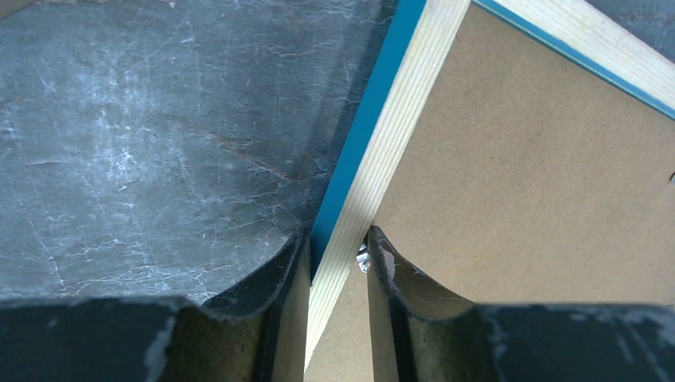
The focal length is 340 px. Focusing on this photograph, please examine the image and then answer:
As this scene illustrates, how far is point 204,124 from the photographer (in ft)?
0.398

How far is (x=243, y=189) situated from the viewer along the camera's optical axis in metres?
0.136

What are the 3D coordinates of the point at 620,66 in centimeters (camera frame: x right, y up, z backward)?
(12.4, 5.6, -15.2)

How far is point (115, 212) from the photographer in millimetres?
125

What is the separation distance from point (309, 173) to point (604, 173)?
0.526ft

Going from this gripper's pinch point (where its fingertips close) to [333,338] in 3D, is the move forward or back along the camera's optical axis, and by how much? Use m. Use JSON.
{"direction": "forward", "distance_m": 0.037}

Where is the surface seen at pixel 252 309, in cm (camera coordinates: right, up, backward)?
(-1.8, -2.3, -6.8)

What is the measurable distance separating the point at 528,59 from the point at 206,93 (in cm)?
12.7

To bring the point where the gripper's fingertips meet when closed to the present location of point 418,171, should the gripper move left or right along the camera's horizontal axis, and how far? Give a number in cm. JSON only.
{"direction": "right", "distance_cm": 3.5}

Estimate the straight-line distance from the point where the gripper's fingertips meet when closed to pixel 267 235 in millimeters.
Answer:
31

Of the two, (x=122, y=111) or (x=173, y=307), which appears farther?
(x=122, y=111)

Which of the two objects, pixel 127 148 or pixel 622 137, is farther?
pixel 622 137

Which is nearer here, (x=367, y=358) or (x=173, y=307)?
(x=173, y=307)

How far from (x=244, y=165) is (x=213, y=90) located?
0.096 ft

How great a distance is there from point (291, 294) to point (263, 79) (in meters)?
0.076

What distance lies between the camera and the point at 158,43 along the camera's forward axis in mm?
107

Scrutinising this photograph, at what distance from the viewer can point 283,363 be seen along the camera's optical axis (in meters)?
0.070

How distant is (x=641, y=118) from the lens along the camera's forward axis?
0.174m

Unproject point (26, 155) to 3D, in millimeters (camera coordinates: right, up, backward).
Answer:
(-102, 12, -110)

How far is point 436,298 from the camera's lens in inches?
2.97

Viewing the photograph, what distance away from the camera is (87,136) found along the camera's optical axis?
0.369 ft

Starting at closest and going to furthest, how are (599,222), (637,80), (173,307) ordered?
(173,307)
(637,80)
(599,222)

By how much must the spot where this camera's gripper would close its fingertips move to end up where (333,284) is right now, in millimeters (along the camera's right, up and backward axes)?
(-3, -25, -11)

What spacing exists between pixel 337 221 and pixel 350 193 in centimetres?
1.3

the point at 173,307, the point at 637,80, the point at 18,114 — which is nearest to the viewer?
the point at 173,307

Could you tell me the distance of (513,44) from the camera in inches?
5.35

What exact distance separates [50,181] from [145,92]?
4.5 cm
